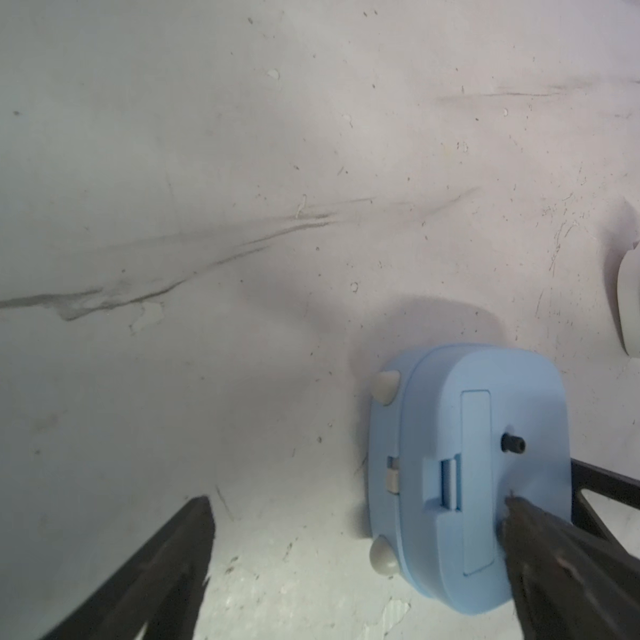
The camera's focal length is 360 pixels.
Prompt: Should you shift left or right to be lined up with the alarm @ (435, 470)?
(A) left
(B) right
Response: (B)

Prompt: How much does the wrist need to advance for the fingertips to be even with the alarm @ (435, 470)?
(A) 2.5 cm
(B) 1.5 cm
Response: (A)

